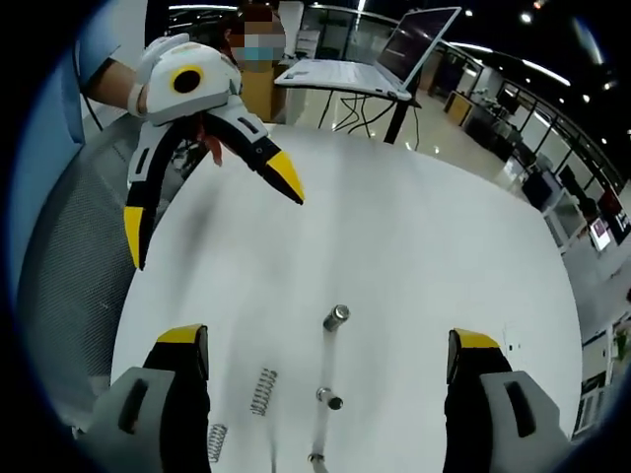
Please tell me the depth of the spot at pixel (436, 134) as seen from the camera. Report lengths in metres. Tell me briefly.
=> In this image, the depth of the spot at pixel (436, 134) is roughly 2.598 metres.
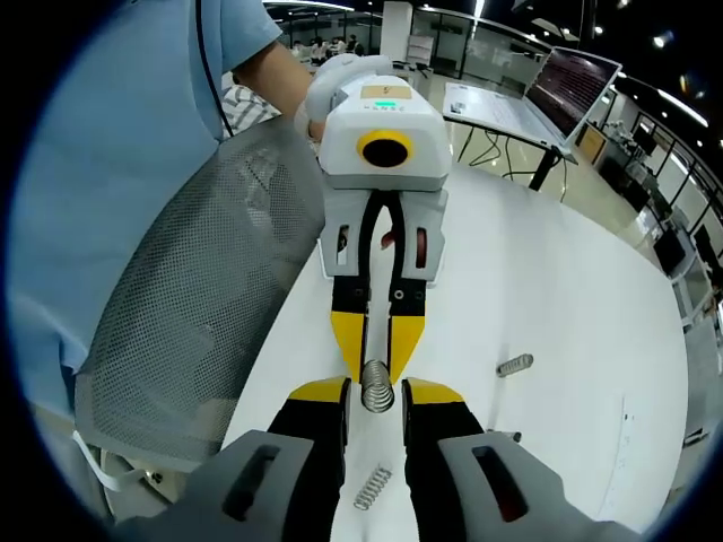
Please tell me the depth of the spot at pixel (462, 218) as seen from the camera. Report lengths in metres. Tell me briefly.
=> In this image, the depth of the spot at pixel (462, 218) is roughly 0.368 metres.
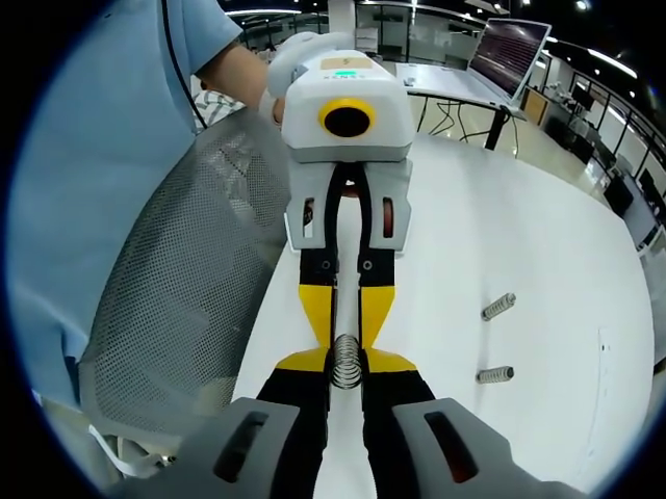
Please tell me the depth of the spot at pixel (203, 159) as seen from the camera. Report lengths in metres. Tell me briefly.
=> In this image, the depth of the spot at pixel (203, 159) is roughly 0.212 metres.
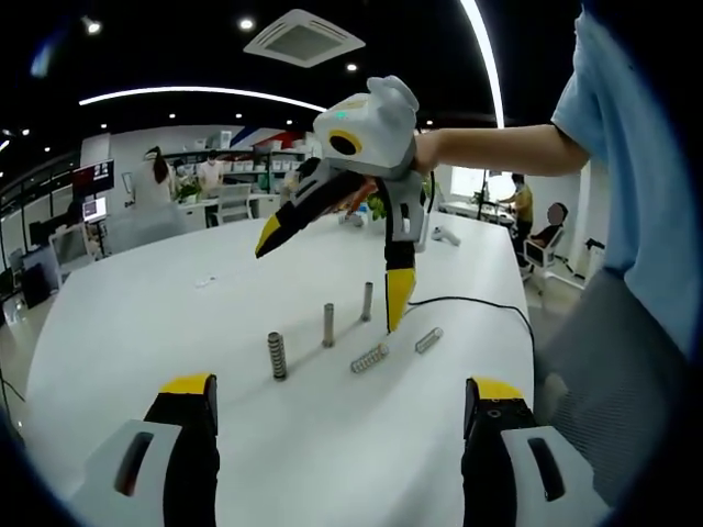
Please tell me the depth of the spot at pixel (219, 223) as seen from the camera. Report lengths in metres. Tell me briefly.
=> In this image, the depth of the spot at pixel (219, 223) is roughly 2.596 metres.
